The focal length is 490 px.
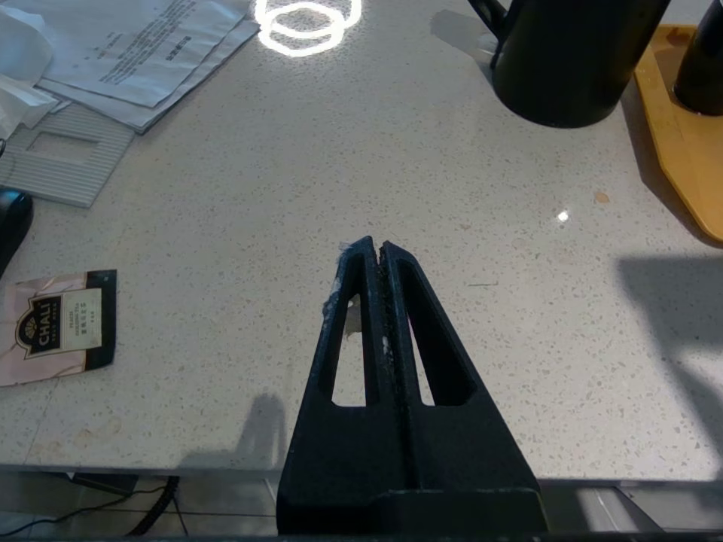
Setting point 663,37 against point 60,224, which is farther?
point 663,37

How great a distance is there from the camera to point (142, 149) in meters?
0.467

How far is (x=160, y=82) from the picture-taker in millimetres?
508

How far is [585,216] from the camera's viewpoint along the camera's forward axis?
44.5cm

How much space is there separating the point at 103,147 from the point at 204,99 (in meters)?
0.116

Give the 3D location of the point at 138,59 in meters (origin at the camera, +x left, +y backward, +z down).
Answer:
(0.251, -0.530, -0.238)

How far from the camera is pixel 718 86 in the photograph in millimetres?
474

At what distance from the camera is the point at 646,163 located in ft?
1.568

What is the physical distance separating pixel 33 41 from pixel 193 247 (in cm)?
32.7

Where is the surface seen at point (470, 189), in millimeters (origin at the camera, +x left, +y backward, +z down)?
(-100, -457, -76)

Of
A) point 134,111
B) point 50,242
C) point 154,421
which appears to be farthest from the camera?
point 134,111

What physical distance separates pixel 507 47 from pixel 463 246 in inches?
8.58

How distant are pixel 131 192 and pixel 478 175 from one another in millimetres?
326

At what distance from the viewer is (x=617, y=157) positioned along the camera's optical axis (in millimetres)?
483

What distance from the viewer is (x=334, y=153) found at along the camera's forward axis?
1.552 feet

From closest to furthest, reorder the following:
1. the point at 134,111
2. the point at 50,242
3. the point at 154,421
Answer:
the point at 154,421 → the point at 50,242 → the point at 134,111

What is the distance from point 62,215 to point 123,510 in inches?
30.92

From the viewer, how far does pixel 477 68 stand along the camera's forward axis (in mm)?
546

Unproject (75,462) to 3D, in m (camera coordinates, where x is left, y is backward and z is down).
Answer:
(0.200, -0.324, 0.134)

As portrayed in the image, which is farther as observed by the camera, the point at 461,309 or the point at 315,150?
the point at 315,150

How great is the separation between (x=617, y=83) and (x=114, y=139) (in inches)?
19.19

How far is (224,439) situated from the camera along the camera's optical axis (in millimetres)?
334

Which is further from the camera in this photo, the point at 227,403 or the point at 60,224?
the point at 60,224
